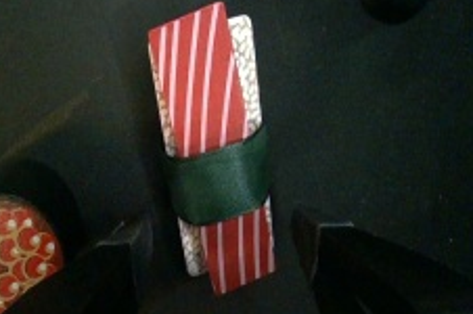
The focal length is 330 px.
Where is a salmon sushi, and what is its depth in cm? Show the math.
Location: (216, 162)
Edge pixels: (164, 156), (266, 142)
Size in the image = √((266 - 164)² + (156 - 142)²) = 103 px
Actual size ≈ 3.6 cm
Depth = focal length · actual size / size in the image = 330 · 3.6 / 103 = 11.5 cm
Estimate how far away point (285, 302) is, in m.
0.172
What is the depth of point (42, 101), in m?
0.125
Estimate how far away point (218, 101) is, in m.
0.107
